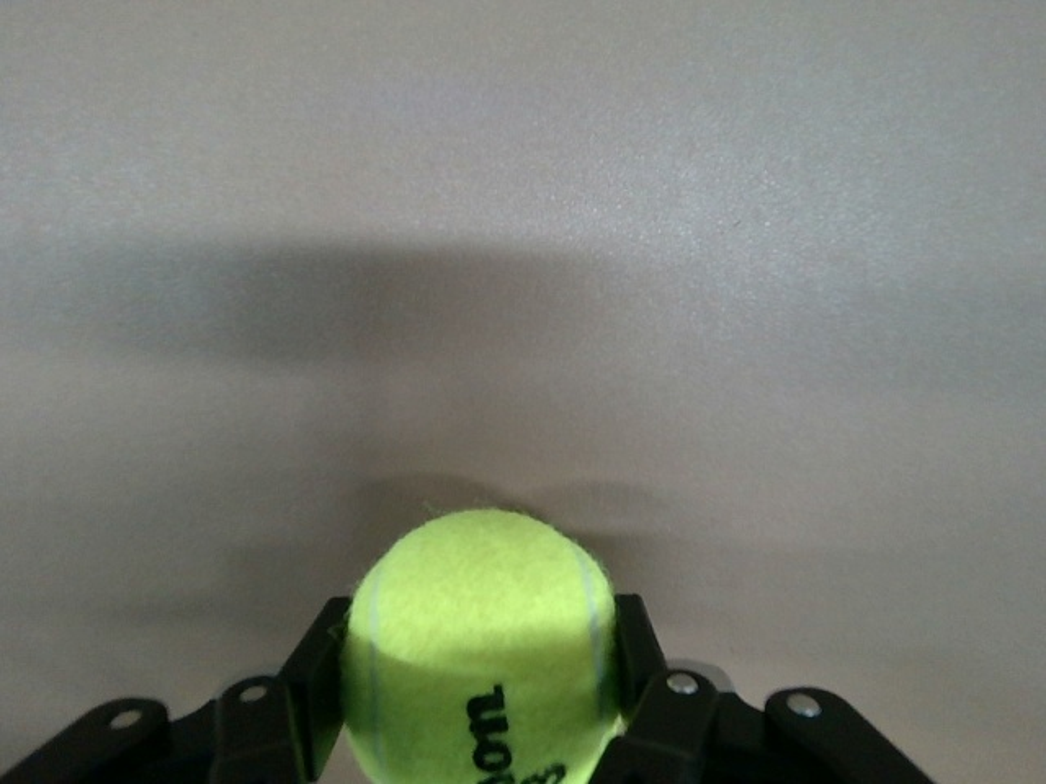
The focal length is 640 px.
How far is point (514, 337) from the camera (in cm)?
16.9
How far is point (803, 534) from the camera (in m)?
0.179
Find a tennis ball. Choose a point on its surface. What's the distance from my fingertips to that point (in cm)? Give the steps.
Where the fingertips would meet: pixel (485, 624), depth ~ 16.4 cm
Tennis ball: pixel (478, 657), depth ~ 12.0 cm
Ahead = object depth - fingertip depth = 12.0 - 16.4 = -4.4 cm
Right of the fingertips ~ 0.2 cm
Down from the fingertips ~ -1.0 cm
Distance = sqrt(ahead**2 + right**2 + down**2) = sqrt((-4.4)**2 + 0.2**2 + (-1.0)**2) = 4.5 cm
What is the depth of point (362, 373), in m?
0.171
